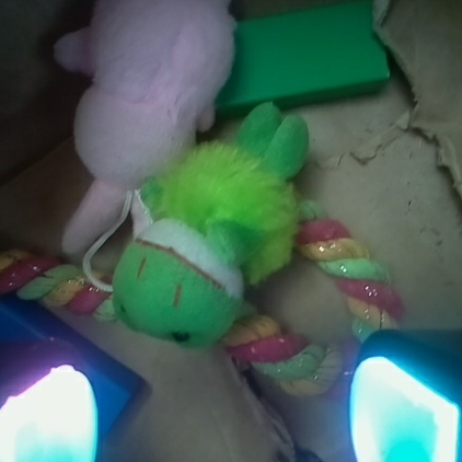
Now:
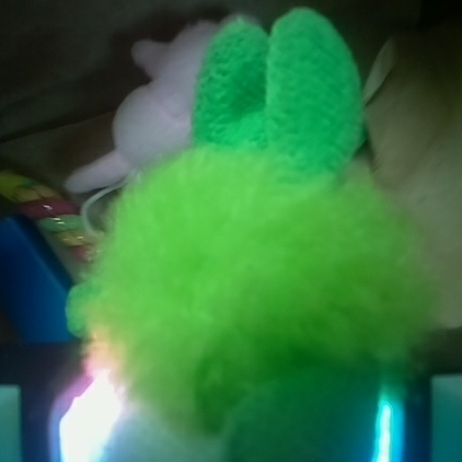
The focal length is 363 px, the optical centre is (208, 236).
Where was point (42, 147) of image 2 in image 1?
[8, 204]
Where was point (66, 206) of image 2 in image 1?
[57, 265]
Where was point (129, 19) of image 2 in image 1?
[51, 14]
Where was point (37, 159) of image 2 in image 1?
[8, 219]
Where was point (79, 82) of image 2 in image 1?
[22, 114]
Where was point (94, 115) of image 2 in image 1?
[55, 146]
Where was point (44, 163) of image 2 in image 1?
[17, 222]
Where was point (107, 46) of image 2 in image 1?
[38, 58]
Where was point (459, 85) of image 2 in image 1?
out of view
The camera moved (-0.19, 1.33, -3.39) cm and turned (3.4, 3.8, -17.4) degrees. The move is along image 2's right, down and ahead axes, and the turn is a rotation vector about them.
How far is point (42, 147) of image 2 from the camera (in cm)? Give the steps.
In image 1: (8, 204)
Lens distortion: small
Corrected for the turn = (8, 204) rotated by (-3.4, -3.8, 17.4) degrees = (-6, 161)
Parallax in x = -6 - 42 = -48 px
Pixels from centre = -6 - 208 = -214 px
Depth = (focal length · move right - pixels from centre · move ahead) / parallax = (363 · (-0.19) - (-214) · (-3.39)) / (-48) = (-68.97 - 725.46) / (-48) = -794.43 / (-48) = 16.6 cm
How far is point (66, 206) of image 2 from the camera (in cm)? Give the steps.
In image 1: (57, 265)
Lens distortion: small
Corrected for the turn = (57, 265) rotated by (-3.4, -3.8, 17.4) degrees = (23, 236)
Parallax in x = 23 - 66 = -43 px
Pixels from centre = 23 - 208 = -185 px
Depth = (focal length · move right - pixels from centre · move ahead) / parallax = (363 · (-0.19) - (-185) · (-3.39)) / (-43) = (-68.97 - 627.15) / (-43) = -696.12 / (-43) = 16.2 cm
